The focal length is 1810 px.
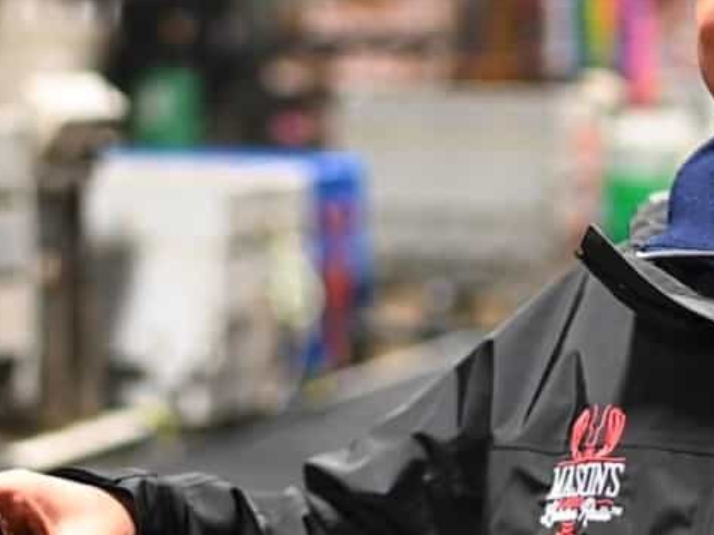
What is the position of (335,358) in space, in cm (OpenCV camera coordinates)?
(-10, 41, 816)

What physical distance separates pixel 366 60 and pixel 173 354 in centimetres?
1170

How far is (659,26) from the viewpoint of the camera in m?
16.6

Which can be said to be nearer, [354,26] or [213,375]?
[213,375]

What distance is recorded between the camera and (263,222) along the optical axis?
6.91 meters

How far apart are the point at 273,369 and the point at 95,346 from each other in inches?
28.8

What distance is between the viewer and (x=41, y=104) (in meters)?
6.33

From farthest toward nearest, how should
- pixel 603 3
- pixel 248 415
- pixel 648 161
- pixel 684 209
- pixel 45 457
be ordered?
1. pixel 603 3
2. pixel 648 161
3. pixel 248 415
4. pixel 45 457
5. pixel 684 209

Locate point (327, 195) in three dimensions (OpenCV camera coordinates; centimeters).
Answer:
(-13, -32, 794)

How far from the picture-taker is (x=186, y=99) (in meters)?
17.2

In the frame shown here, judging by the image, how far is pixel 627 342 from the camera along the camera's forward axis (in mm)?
2015

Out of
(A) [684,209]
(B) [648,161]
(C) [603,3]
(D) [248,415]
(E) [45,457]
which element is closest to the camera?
(A) [684,209]

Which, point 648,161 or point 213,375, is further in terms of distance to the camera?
point 648,161

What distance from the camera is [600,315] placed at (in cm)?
208

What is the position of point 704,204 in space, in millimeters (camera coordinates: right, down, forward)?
(396, -72, 2051)

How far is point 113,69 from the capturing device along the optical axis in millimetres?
17301

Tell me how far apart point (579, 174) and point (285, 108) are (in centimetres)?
676

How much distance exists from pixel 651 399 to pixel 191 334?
485cm

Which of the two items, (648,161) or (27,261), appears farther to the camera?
(648,161)

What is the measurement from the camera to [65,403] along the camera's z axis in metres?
6.64

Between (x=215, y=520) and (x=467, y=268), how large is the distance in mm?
9131

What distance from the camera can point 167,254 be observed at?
6816 millimetres

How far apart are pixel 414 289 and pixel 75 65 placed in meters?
2.50
